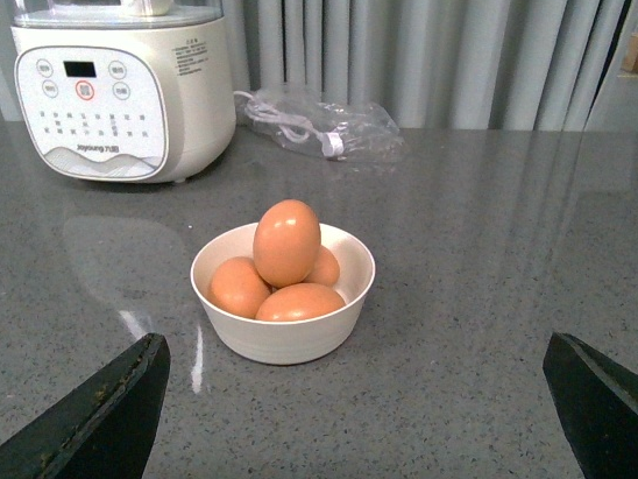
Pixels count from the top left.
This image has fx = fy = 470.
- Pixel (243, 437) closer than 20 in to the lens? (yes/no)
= yes
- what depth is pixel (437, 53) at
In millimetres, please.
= 691
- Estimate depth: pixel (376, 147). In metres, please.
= 0.592
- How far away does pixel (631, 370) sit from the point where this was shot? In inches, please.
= 11.4
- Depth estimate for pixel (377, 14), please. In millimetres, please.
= 656
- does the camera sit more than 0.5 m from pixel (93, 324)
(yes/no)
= no
